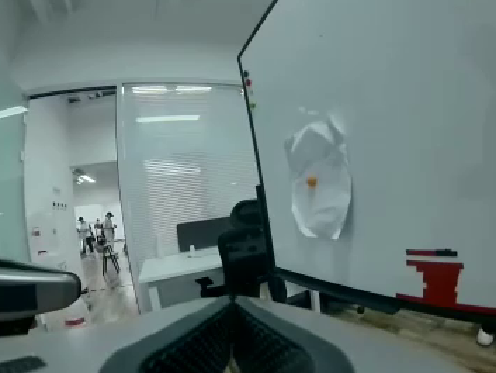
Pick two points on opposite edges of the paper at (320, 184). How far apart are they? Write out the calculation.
Actual size ≈ 30.0 cm
Endpoints: (313, 121), (326, 239)
Size in pixels = sqrt((326 - 313)^2 + (239 - 121)^2) = 119 px
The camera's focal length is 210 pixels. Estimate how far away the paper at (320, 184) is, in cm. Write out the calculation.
Depth = focal length * actual size / size in pixels = 210 * 30.0 / 119 = 52.9 cm
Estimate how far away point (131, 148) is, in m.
1.74
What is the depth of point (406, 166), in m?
0.31
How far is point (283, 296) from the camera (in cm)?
134.3
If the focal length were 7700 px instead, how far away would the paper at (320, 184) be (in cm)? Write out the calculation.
Depth = focal length * actual size / size in pixels = 7700 * 30.0 / 119 = 1941.2 cm
